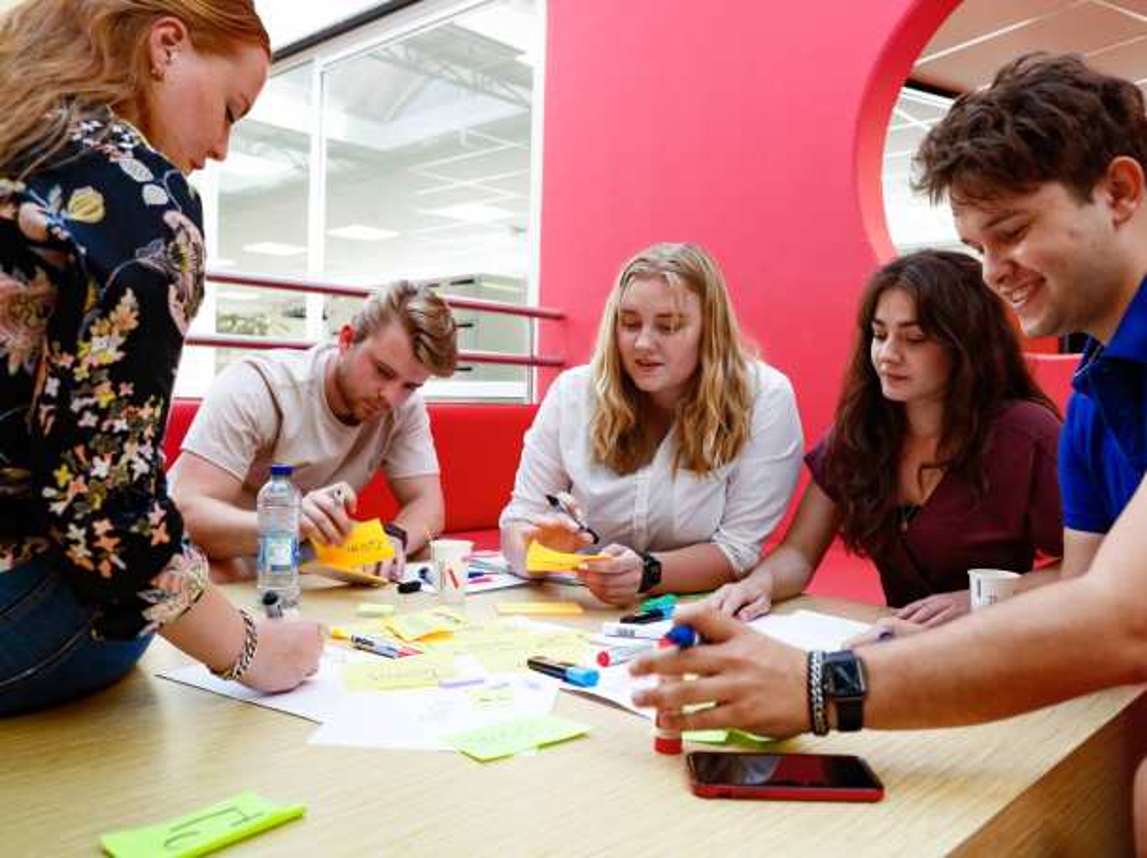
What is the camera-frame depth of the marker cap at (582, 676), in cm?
104.9
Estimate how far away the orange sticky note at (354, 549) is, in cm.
155.6
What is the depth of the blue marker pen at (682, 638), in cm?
86.5
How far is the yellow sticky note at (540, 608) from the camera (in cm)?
147.5
